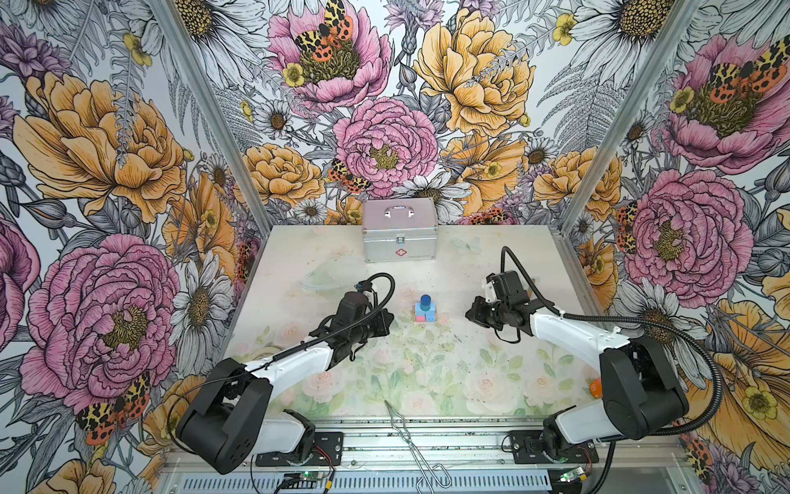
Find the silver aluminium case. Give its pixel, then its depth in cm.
(393, 231), 103.2 cm
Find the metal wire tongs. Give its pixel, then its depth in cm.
(438, 476), 72.1 cm
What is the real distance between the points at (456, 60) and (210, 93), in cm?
67.1
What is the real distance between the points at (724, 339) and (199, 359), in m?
1.260
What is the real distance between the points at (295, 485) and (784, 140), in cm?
120.7
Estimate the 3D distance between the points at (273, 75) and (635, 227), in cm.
110.2
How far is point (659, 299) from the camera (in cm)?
82.9
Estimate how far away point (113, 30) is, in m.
0.600
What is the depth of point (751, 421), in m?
0.615
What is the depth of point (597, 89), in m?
0.890
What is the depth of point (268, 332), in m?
0.945
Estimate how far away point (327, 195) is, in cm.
114.9
